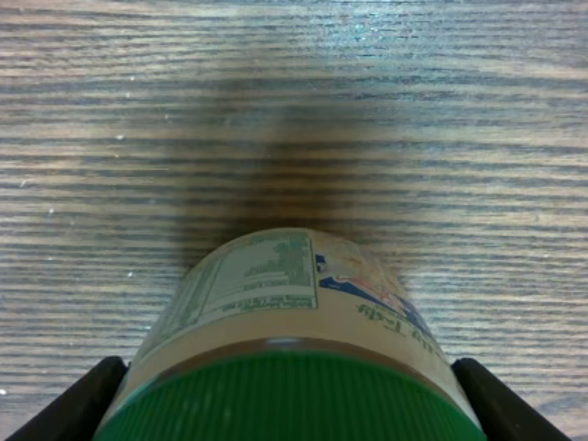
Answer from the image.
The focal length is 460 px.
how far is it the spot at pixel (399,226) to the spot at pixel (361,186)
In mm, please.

15

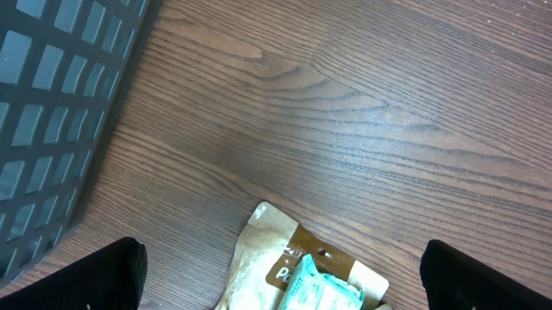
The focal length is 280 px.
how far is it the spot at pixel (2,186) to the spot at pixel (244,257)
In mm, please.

184

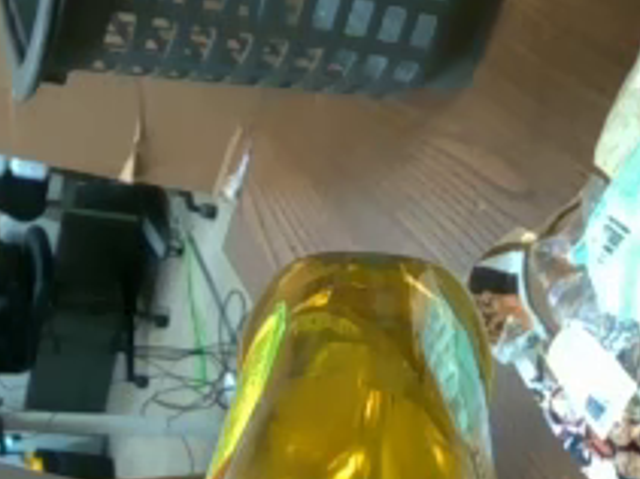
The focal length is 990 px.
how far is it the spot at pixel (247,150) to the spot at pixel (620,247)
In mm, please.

642

